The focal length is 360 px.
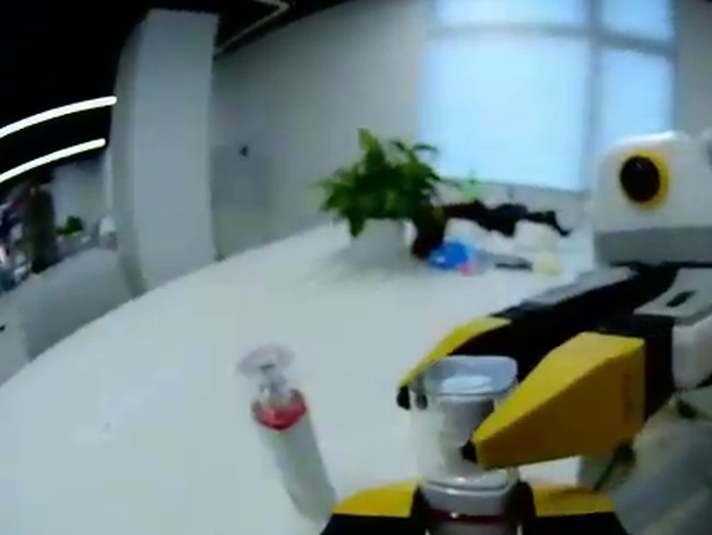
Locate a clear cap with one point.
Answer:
(457, 392)

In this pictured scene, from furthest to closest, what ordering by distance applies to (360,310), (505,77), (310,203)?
(310,203) > (505,77) > (360,310)

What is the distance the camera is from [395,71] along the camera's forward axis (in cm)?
223.9

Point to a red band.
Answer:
(279, 415)

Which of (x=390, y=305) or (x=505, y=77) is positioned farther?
(x=505, y=77)

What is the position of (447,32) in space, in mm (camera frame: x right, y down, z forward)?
(463, -1627, 1990)

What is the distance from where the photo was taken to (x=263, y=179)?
3.04 meters

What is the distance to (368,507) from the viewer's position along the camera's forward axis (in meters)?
0.08

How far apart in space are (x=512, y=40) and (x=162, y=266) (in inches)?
113.17

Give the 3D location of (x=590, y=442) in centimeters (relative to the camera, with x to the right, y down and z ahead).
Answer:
(5.3, 4.0, 6.2)

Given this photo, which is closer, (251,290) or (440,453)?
(440,453)

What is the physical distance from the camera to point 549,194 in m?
1.91

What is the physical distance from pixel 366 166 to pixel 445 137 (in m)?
1.41

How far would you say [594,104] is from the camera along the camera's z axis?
63.99 inches

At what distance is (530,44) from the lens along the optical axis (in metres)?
1.73

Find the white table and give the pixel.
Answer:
[142,420]

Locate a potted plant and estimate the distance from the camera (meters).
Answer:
[393, 186], 0.954 meters

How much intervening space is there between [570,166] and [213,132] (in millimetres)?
3216

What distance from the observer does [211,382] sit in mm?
517

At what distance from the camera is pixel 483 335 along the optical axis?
116 millimetres

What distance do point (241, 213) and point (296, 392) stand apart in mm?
3260
